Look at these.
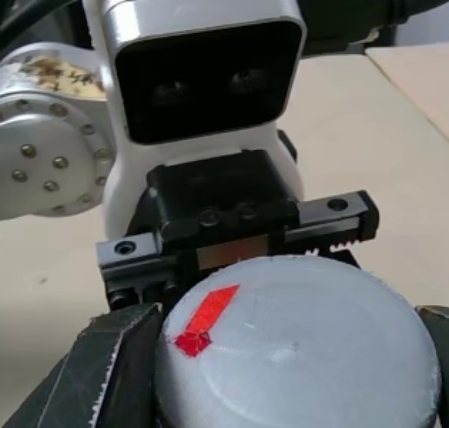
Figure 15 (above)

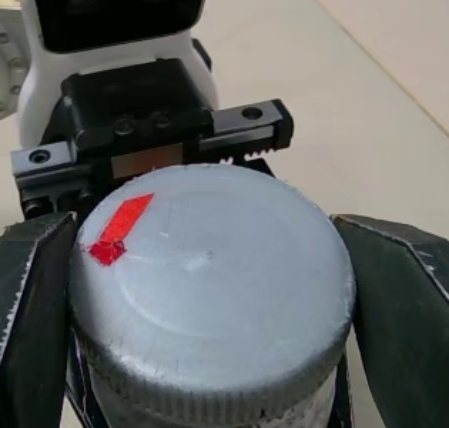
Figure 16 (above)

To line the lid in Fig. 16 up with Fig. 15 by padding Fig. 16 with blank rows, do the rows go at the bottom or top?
top

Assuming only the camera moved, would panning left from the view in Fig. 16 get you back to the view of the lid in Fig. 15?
yes

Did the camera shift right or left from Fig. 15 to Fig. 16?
right

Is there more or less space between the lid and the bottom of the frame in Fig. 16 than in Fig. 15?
more

